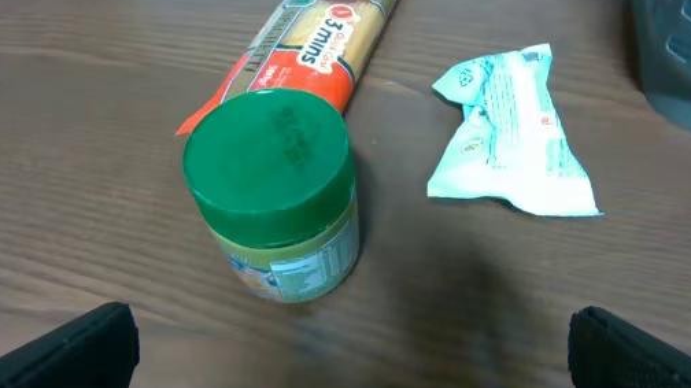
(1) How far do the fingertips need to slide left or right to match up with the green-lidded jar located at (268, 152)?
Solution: left: 3.1cm
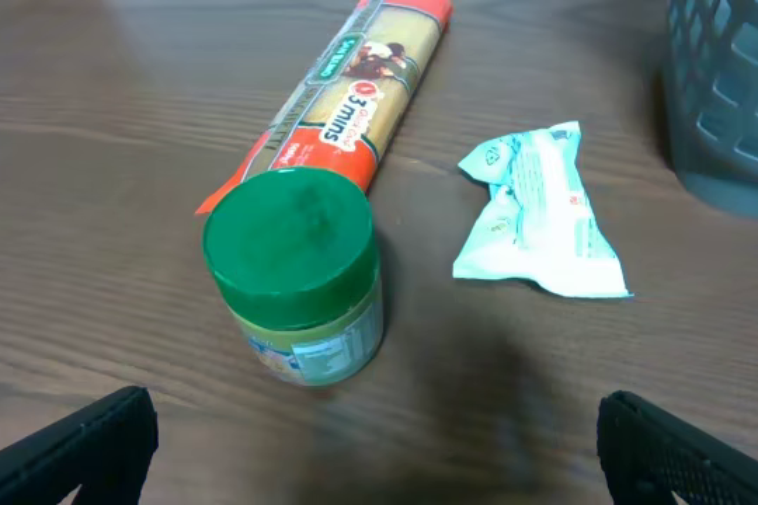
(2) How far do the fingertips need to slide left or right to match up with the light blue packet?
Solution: right: 7.9cm
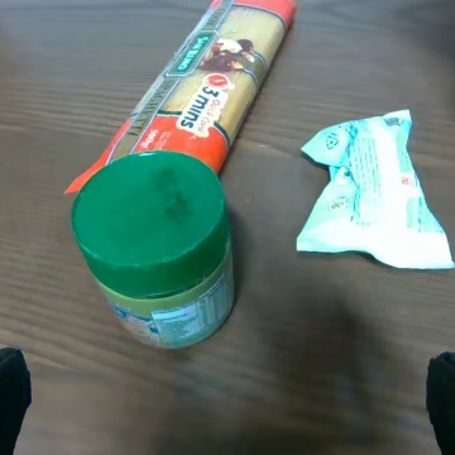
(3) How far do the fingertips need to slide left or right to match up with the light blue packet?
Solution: right: 7.9cm
